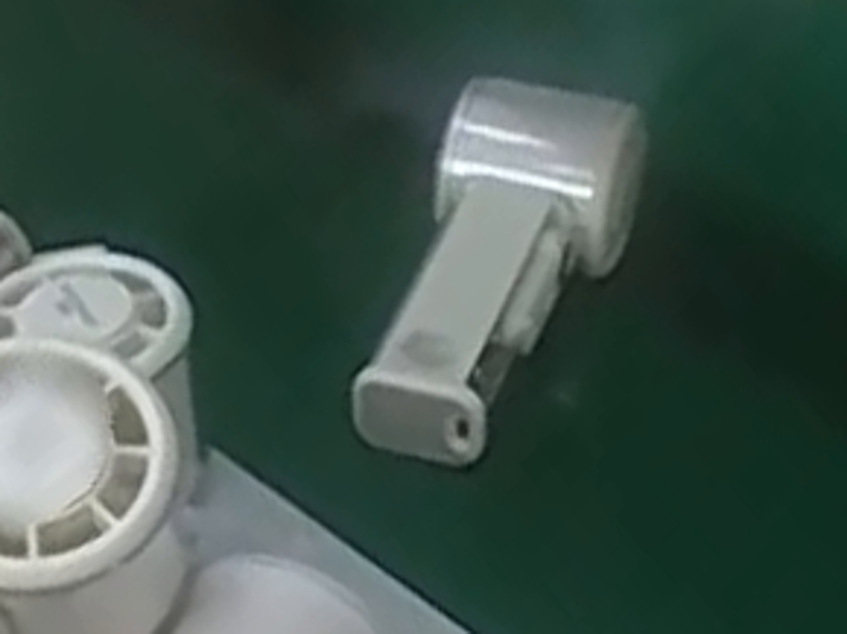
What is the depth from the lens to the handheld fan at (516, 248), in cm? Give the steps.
Edges: (572, 91), (436, 464)
True size parallel to the image plane ≈ 12.4 cm
Apparent size = √((572 − 436)² + (464 − 91)²) = 397 px
Focal length ≈ 2020 px
Distance = focal length × true size / apparent size = 2020 × 12.4 / 397 = 63.1 cm
